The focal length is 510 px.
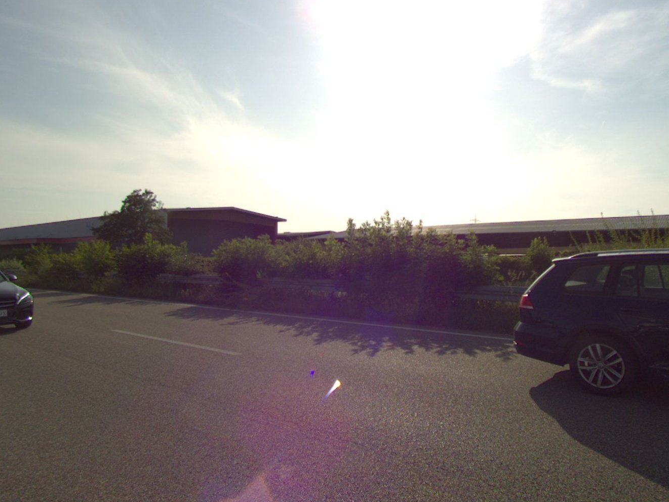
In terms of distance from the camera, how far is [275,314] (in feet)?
41.2

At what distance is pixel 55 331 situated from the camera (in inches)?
405

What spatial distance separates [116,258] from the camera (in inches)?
759

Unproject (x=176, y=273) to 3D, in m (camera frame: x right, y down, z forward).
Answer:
(-5.65, 0.78, 18.14)

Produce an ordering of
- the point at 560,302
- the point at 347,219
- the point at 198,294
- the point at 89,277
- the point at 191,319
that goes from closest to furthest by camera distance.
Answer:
the point at 560,302 → the point at 191,319 → the point at 347,219 → the point at 198,294 → the point at 89,277

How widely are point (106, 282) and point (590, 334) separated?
18.7 metres

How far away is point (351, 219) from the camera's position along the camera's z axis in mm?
13265

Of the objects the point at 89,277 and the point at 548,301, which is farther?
the point at 89,277

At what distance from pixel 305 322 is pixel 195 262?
8628 mm

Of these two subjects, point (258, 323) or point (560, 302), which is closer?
point (560, 302)

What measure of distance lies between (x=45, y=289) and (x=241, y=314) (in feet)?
51.8

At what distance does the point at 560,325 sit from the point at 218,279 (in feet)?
39.6

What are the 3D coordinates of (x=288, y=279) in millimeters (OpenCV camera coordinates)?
(-1265, 756, 13943)

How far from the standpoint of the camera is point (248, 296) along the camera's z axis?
1390 centimetres

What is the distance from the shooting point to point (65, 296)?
19866 mm

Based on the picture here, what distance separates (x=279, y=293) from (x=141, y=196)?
56.5 meters

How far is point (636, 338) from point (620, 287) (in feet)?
5.23

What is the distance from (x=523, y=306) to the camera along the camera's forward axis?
559cm

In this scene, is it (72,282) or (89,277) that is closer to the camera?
(89,277)

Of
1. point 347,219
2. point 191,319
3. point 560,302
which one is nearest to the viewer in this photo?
point 560,302

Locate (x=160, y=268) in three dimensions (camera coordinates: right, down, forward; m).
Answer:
(-6.55, 0.63, 19.07)

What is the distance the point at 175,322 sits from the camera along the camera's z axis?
11.2 meters

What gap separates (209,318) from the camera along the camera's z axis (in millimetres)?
11998
